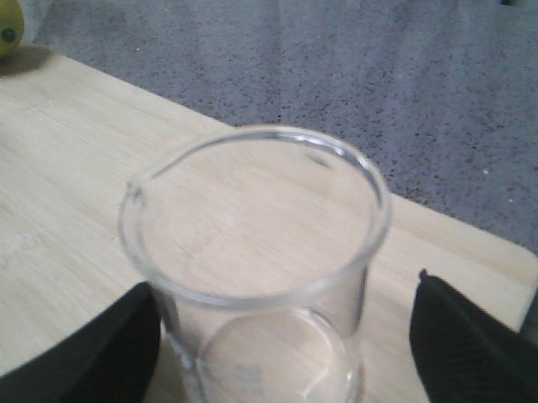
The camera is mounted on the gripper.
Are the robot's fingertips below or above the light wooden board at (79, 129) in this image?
In the image, the robot's fingertips are below the light wooden board at (79, 129).

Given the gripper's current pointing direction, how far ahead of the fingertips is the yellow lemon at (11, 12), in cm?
Looks like 18.7 cm.

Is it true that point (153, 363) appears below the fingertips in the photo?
Yes.

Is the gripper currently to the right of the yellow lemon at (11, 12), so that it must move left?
yes

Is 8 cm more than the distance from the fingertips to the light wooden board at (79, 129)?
no

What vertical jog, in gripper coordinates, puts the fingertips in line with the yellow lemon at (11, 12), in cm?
It's 7.7 cm up.

